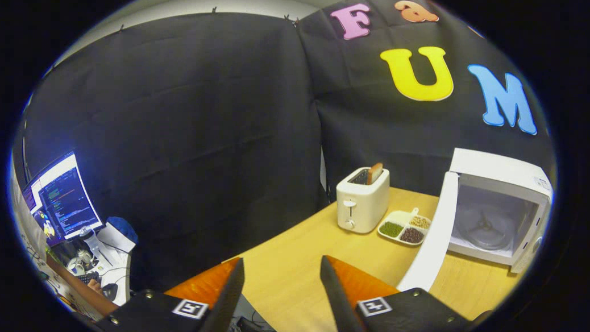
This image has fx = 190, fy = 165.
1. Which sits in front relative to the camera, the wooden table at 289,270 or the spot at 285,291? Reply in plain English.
Pretty sure it's the spot at 285,291.
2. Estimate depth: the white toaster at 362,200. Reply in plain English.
46.5 centimetres.
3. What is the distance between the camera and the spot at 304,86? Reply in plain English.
The spot at 304,86 sits about 92.7 centimetres away.
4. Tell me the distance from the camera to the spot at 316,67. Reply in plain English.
96.3 centimetres or so.
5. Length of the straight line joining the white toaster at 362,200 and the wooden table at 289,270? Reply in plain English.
Approximately 28.1 centimetres.
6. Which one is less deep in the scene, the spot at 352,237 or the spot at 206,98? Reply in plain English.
The spot at 352,237, I think.
